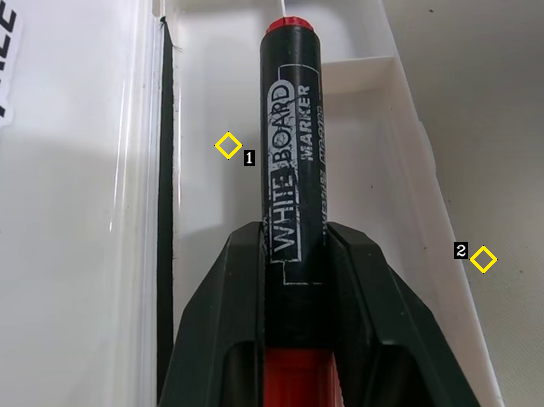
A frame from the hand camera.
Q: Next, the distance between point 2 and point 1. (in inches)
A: 3.6 inches
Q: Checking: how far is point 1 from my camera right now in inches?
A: 5.0 inches
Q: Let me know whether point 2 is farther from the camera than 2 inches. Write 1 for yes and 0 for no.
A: 1
